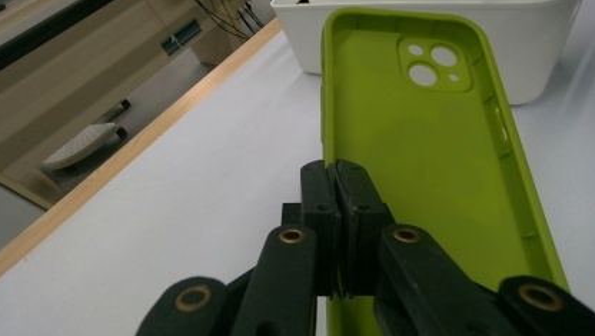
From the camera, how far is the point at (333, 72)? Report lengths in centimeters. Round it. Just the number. 13
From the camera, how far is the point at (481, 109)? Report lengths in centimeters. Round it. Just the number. 12
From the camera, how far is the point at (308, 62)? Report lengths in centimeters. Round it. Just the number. 38
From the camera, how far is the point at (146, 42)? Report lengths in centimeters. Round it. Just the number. 132
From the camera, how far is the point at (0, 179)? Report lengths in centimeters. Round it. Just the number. 112
